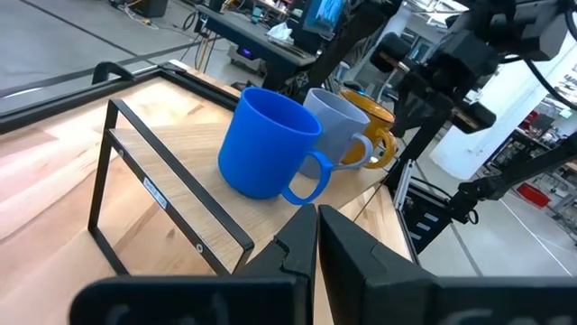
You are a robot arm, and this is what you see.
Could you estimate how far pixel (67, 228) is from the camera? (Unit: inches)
The camera is 14.0 inches from pixel (67, 228).
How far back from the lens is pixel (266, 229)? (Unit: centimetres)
Roughly 28.3 centimetres from the viewpoint.
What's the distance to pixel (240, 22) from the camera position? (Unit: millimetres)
1290 millimetres, roughly.
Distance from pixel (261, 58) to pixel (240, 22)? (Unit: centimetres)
approx 24.5 centimetres
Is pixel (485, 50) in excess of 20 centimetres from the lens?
Yep.
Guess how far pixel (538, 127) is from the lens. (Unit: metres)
I'd say 4.211 metres.
